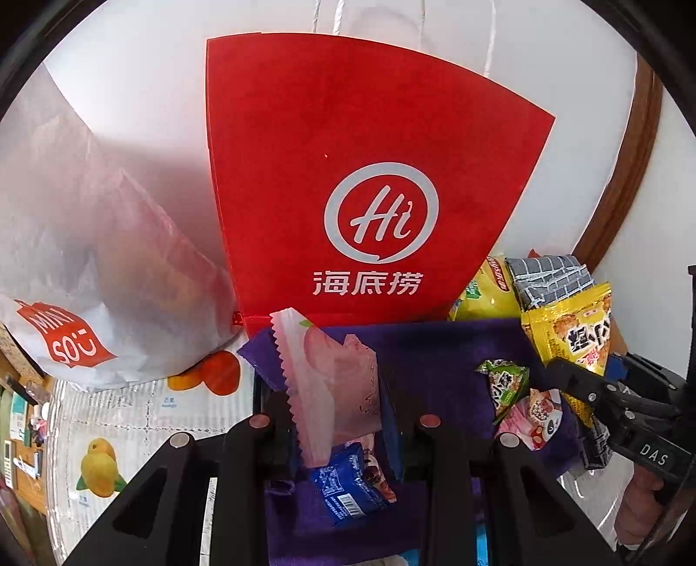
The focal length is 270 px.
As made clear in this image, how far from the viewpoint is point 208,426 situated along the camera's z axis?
0.673 ft

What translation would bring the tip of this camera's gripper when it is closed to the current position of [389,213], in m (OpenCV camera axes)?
(0.033, -0.097, 0.047)

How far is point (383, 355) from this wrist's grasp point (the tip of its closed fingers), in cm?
15.0

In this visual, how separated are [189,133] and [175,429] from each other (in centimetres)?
27.7

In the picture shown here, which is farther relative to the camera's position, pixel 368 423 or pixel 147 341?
pixel 147 341

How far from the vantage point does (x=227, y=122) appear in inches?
4.26

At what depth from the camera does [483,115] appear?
0.396 feet

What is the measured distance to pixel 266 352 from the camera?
23.0 centimetres

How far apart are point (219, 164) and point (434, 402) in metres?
0.272

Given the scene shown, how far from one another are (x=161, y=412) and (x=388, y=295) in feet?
0.821

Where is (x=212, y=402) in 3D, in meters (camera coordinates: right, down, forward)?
(-0.126, 0.096, 0.222)

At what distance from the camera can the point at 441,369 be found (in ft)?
0.896

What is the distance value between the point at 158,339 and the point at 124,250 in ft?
0.263

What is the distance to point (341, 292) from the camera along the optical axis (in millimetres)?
232

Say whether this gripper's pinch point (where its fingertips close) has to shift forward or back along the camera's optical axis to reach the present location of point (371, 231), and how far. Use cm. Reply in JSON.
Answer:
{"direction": "forward", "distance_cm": 5.7}

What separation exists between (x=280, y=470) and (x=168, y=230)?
20.5 centimetres

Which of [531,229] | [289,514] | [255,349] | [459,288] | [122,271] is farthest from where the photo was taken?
[531,229]

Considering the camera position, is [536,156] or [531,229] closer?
[536,156]

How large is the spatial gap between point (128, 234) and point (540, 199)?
20.78 inches

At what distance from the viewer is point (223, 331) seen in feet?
0.837

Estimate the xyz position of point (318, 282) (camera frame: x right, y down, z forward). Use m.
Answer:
(-0.020, -0.016, 0.219)

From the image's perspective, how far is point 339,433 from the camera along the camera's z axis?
0.095 meters

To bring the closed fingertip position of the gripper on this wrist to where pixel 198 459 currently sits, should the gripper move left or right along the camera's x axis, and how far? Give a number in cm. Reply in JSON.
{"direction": "left", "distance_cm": 4.4}

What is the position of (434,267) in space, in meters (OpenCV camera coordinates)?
(0.080, -0.030, 0.224)

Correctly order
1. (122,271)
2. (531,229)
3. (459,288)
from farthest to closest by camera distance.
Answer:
(531,229), (459,288), (122,271)

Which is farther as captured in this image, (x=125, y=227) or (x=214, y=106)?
(x=125, y=227)

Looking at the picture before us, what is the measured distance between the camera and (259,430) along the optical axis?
73 millimetres
